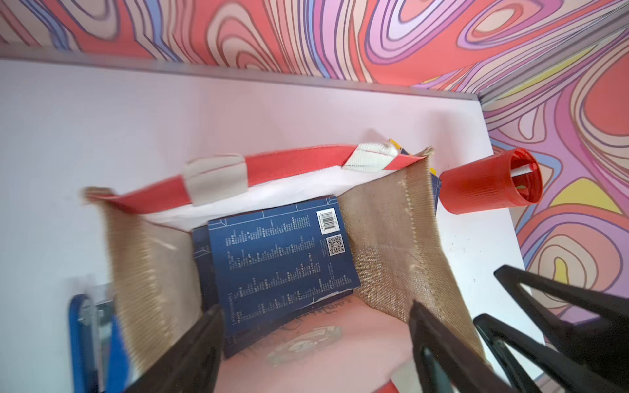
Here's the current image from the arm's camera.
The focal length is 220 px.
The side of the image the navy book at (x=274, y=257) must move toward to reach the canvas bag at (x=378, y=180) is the right.
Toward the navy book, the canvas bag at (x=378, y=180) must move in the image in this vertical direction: down.
